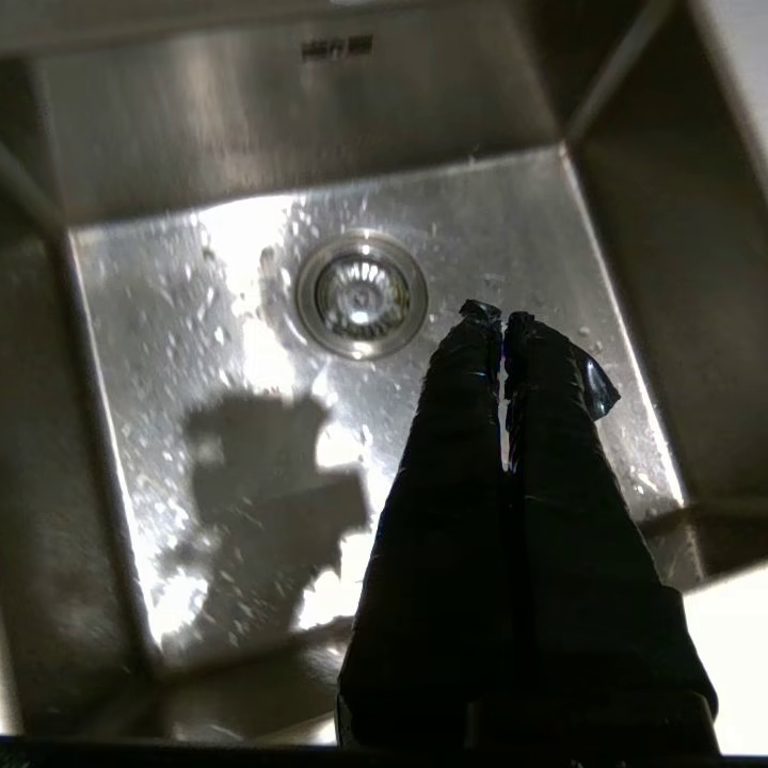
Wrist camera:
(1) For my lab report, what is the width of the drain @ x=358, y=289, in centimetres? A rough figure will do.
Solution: ~11 centimetres
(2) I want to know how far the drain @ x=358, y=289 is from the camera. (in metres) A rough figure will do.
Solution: ~0.63 metres
